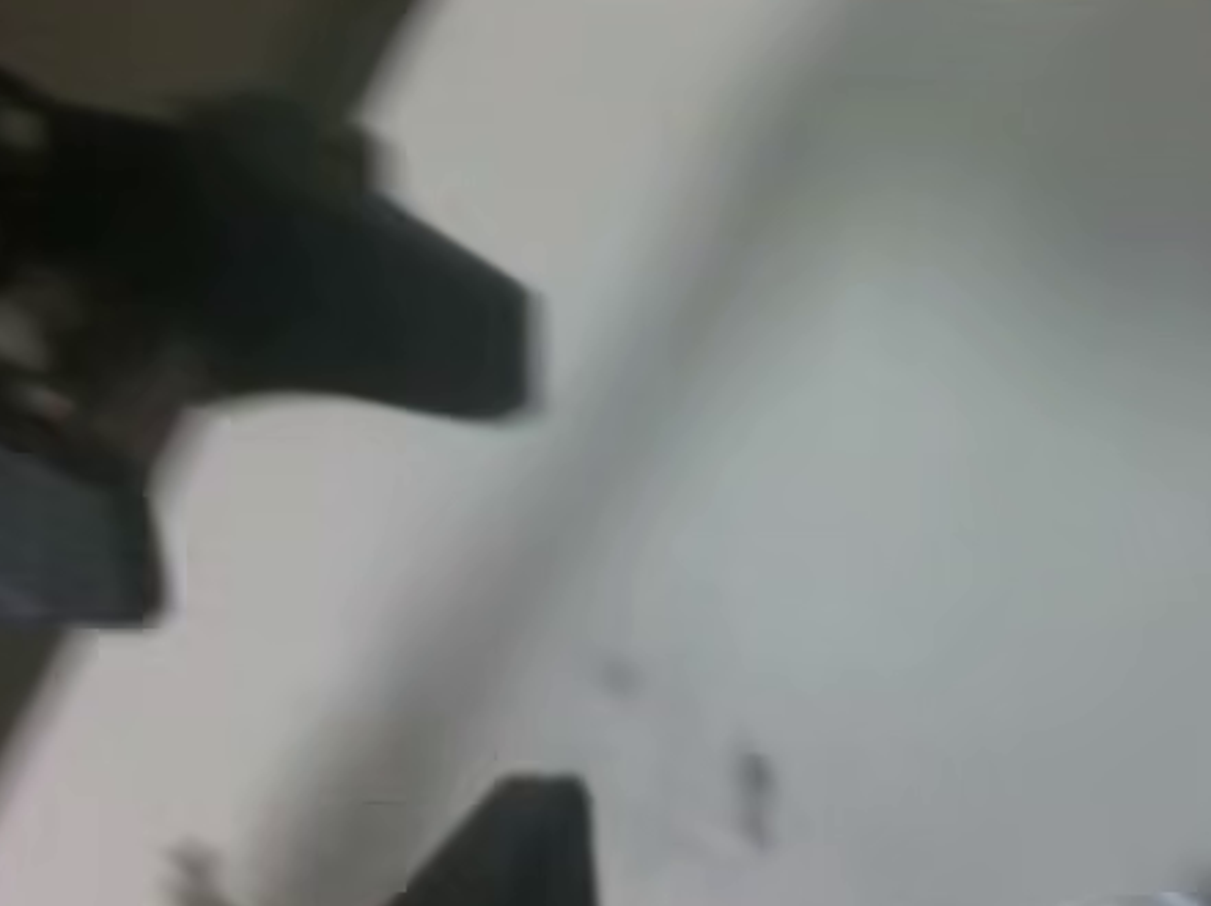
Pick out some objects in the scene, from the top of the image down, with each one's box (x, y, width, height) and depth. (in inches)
1. small dark object: [596, 653, 49, 50]; 16.9 in
2. small dark object: [736, 750, 44, 101]; 14.6 in

